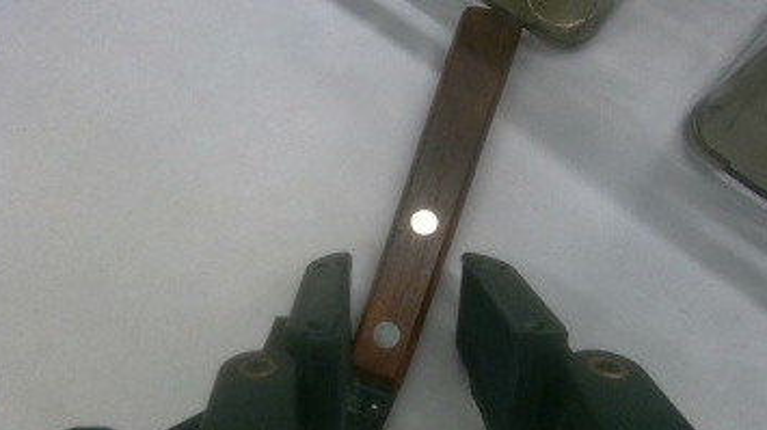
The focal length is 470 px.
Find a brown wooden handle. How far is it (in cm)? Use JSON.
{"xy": [487, 37], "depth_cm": 11.8}
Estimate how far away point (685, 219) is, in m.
0.115
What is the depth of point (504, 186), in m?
0.119
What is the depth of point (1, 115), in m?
0.129
